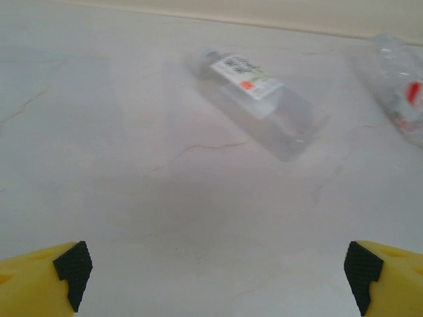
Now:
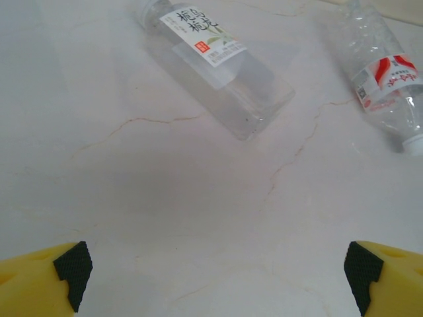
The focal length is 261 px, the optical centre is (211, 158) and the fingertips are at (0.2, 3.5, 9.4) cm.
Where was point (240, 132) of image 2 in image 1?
[281, 154]
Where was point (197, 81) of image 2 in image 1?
[242, 113]
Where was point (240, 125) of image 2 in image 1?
[281, 148]
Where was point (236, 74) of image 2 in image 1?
[276, 105]
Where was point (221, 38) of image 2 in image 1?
[262, 77]
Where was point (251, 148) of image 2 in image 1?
[293, 168]
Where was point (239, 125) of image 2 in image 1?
[280, 148]
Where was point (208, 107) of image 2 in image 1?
[252, 134]
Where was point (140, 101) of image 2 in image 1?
[195, 132]
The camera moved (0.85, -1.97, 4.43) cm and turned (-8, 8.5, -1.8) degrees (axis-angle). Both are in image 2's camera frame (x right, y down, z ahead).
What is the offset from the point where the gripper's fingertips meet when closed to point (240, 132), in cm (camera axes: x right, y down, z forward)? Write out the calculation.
Match in image 1: (281, 154)
Lens distortion: small
With the camera's turn undone = (281, 154) rotated by (8, -8.5, 1.8) degrees = (242, 119)
Shift in y = 119 − 132 = -13 px
Pixels from centre = 119 − 158 = -39 px
Depth = (focal length × move down − pixels from centre × move ahead) ÷ shift = (261 × (-1.97) − (-39) × 4.43) ÷ (-13) = (-514.17 − (-172.77)) ÷ (-13) = -341.4 ÷ (-13) = 26.3 cm
Right of the camera = (x − centre x) × depth ÷ focal length = (240 − 211) × 26.3 ÷ 261 = 2.9 cm
Down from the camera = (y − centre y) × depth ÷ focal length = (132 − 158) × 26.3 ÷ 261 = -2.6 cm
From the fingertips = (right, down, depth) − fingertips = (2.9, -2.6, 26.3) − (0.2, 3.5, 9.4) = (2.7, -6.1, 16.9) cm
Between the fingers? no
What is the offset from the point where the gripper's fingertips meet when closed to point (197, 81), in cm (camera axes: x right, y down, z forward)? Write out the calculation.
Match in image 1: (242, 113)
Lens distortion: small
With the camera's turn undone = (242, 113) rotated by (8, -8.5, 1.8) degrees = (205, 75)
Shift in x = 205 − 197 = 8 px, too small to triangulate
Estimated depth ≈ 28.0 cm
Right of the camera = (x − centre x) × depth ÷ focal length = (197 − 211) × 28.0 ÷ 261 = -1.5 cm
Down from the camera = (y − centre y) × depth ÷ focal length = (81 − 158) × 28.0 ÷ 261 = -8.3 cm
From the fingertips = (right, down, depth) − fingertips = (-1.5, -8.3, 28.0) − (0.2, 3.5, 9.4) = (-1.7, -11.8, 18.6) cm
Between the fingers? no
